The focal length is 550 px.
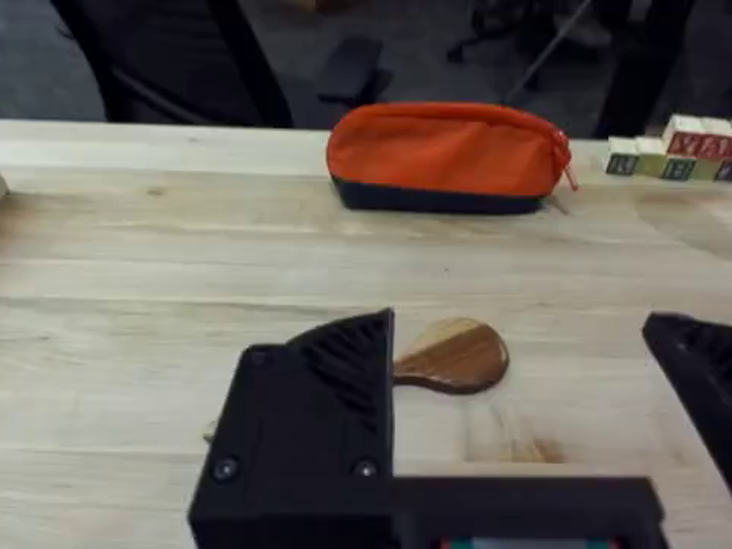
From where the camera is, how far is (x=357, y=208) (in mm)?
576

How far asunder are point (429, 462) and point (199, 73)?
84.1cm

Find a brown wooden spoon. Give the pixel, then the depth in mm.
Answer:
(450, 356), 436 mm

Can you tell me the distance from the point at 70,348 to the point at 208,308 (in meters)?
0.110

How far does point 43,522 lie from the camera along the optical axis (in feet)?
1.226

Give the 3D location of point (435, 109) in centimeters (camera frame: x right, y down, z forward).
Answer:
(6.6, -15.7, 52.5)

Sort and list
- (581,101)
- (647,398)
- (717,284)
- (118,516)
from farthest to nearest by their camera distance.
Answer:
(581,101) → (717,284) → (647,398) → (118,516)

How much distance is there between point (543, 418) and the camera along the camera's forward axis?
1.358ft

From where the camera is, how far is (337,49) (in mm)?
1161

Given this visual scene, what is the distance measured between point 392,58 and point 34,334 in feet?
8.012

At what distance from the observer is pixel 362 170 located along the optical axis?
55.3cm

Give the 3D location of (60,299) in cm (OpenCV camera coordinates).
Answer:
(-26.6, 2.2, 50.0)

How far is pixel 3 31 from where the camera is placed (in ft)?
9.379

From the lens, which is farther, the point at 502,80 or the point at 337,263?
the point at 502,80

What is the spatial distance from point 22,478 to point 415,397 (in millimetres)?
280

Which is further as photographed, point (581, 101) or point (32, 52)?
point (32, 52)

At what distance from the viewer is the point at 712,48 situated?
106.81 inches

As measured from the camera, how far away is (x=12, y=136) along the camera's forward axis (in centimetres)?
66.7
